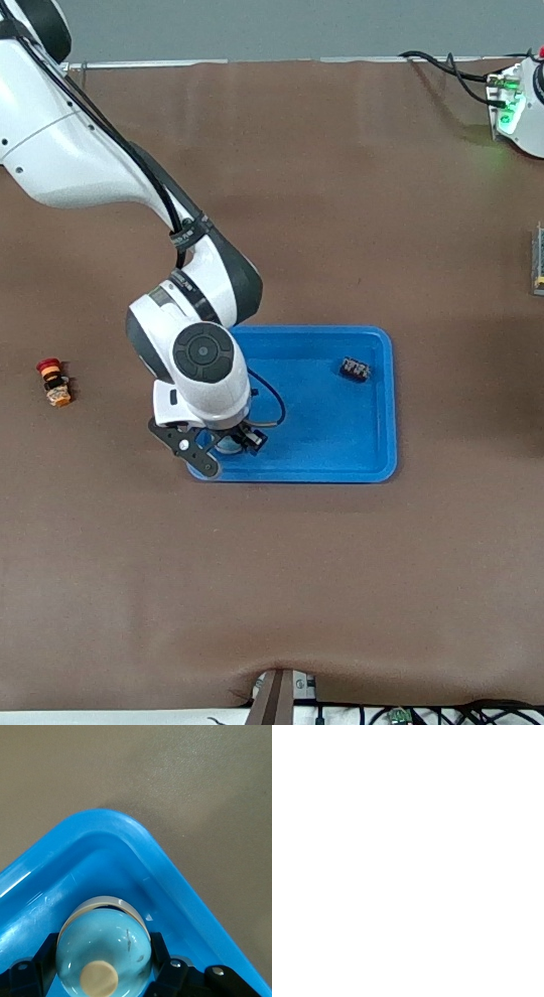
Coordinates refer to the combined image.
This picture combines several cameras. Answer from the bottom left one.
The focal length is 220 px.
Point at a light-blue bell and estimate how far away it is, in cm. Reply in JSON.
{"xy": [104, 952], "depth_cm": 11.9}
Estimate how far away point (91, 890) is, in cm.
15.9
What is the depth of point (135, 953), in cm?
12.2
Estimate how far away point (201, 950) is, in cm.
15.2
